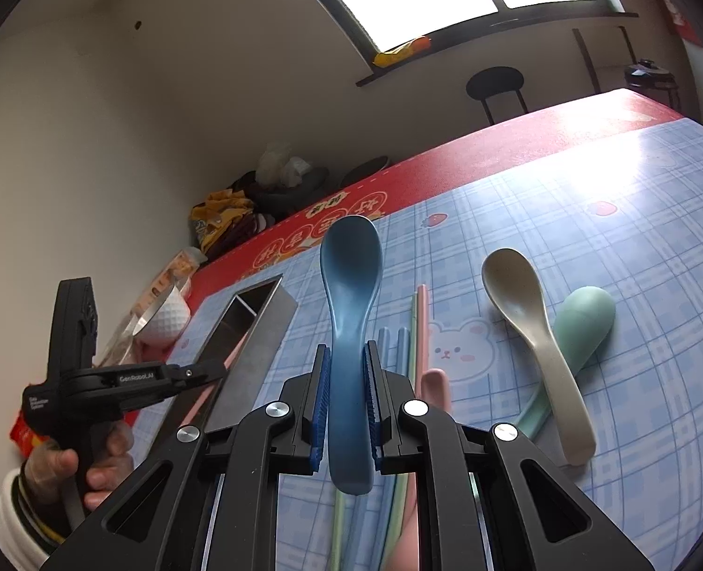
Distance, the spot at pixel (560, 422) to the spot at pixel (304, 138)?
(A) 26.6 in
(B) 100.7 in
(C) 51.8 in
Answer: (C)
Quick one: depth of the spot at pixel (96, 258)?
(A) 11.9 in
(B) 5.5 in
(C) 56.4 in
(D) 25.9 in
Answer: (D)
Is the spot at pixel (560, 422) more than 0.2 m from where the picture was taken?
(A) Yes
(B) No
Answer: (B)
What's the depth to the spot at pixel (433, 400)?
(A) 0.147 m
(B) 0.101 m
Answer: (A)
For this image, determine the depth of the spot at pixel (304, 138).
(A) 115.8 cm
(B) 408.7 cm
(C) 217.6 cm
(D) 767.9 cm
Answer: (A)
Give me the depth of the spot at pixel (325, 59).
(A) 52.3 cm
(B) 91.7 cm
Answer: (B)
